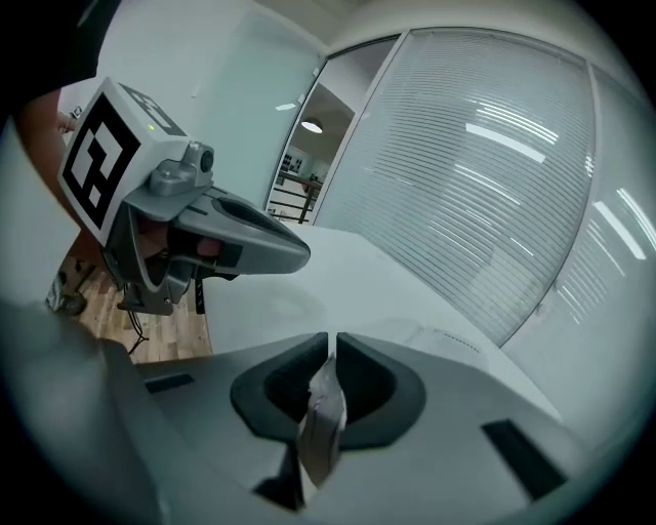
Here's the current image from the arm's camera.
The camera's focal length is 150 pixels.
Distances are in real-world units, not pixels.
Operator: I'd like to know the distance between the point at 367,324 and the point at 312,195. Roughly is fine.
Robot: 274 cm
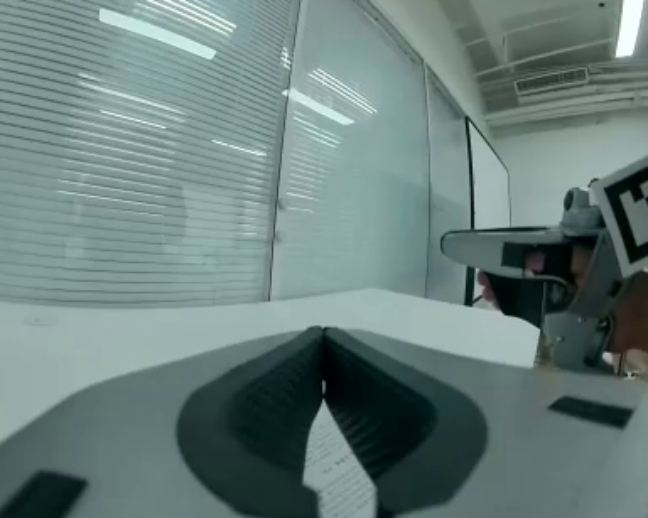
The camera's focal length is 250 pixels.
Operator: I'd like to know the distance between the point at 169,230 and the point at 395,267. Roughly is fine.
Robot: 99 cm
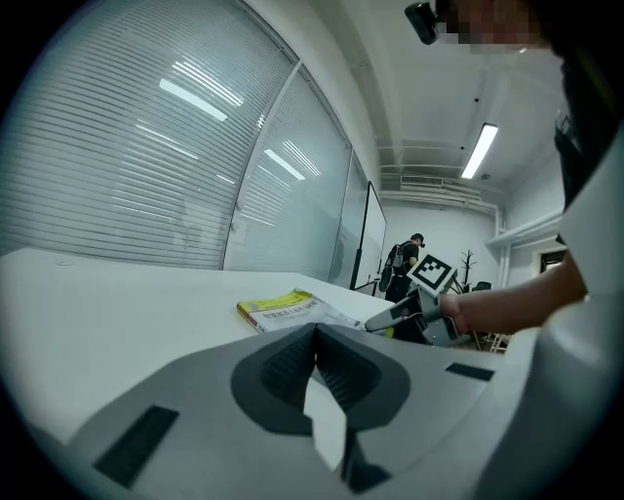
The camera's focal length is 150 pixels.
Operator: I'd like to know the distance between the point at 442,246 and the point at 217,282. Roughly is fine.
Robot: 384 cm
